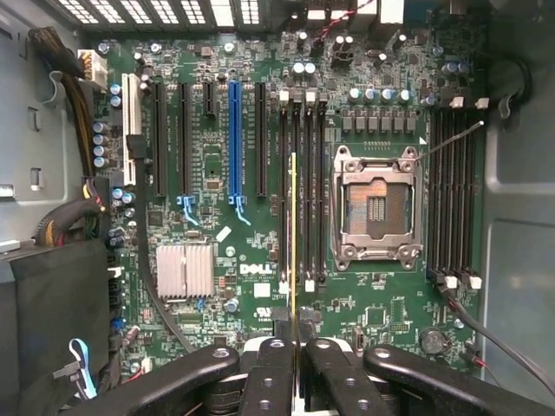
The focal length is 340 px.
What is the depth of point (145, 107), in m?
0.28
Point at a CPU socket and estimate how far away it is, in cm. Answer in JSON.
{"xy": [376, 192], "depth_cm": 28.0}
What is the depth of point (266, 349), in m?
0.11
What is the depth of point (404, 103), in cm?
28.0
